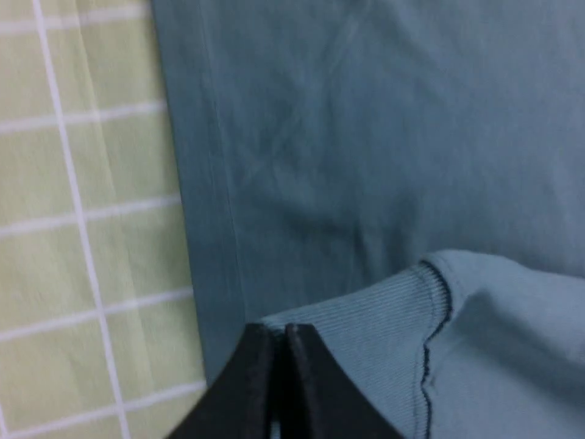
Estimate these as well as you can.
Q: From where this photo was taken, how far away is the spot at pixel (474,42)? Measure in cm. Roughly is fine. Return JSON.
A: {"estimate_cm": 28}
Q: For the log: distance between the spot at pixel (531,153) and the spot at pixel (167,277)? Measure in cm. Roughly is fine. Return JSON.
A: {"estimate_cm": 19}
Q: The spot at pixel (345,105) is how far from the camera? Measure in cm. Roughly is fine. Return JSON.
A: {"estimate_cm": 26}
Q: Is the separation between the spot at pixel (35,105) and the camera under 10 cm? Return JSON.
A: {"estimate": false}
